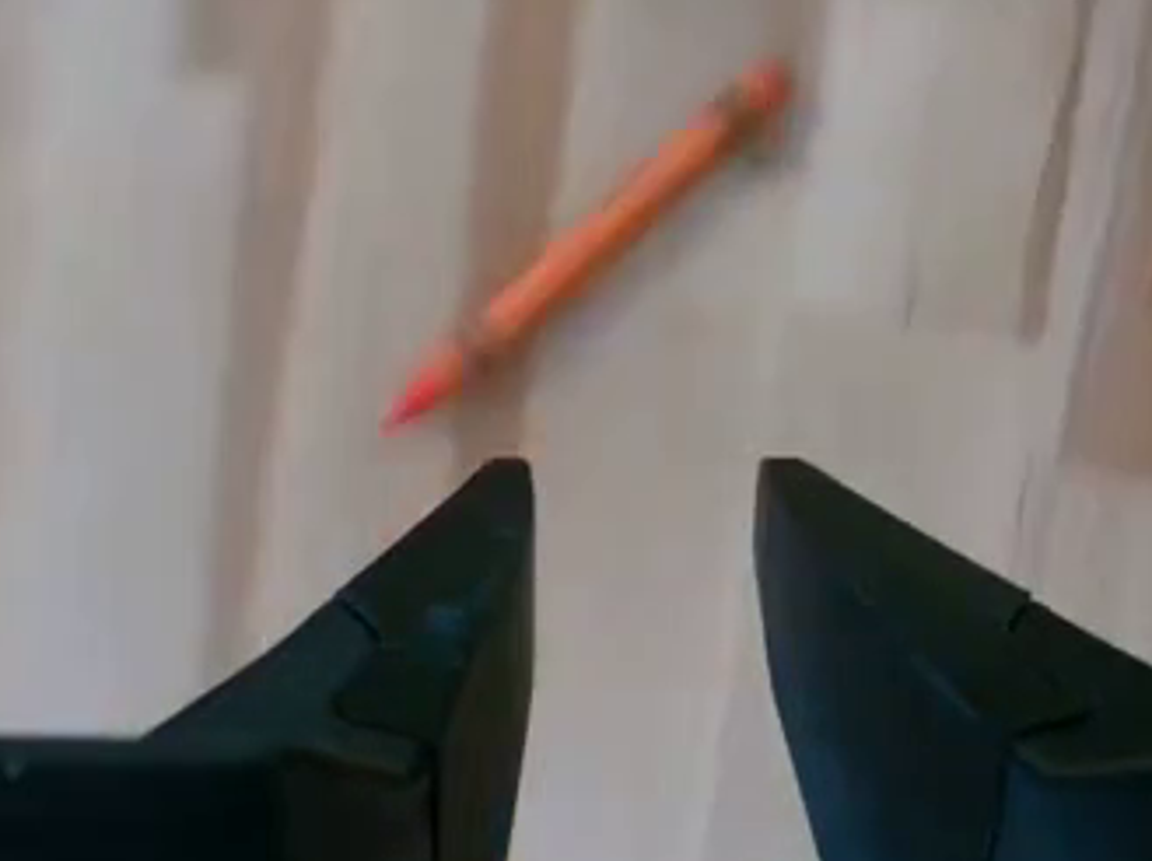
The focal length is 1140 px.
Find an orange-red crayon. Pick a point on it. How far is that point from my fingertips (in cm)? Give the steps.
Where the fingertips would meet: pixel (659, 519), depth ≈ 11.0 cm
Orange-red crayon: pixel (583, 253), depth ≈ 20.2 cm
Ahead = object depth - fingertip depth = 20.2 - 11.0 = 9.2 cm
Right of the fingertips ≈ -0.5 cm
Down from the fingertips ≈ -3.1 cm
Distance = sqrt(ahead^2 + right^2 + down^2) = sqrt(9.2^2 + (-0.5)^2 + (-3.1)^2) = 9.7 cm
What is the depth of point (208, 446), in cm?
20.5
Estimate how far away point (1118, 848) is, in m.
0.05
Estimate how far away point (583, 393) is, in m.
0.20
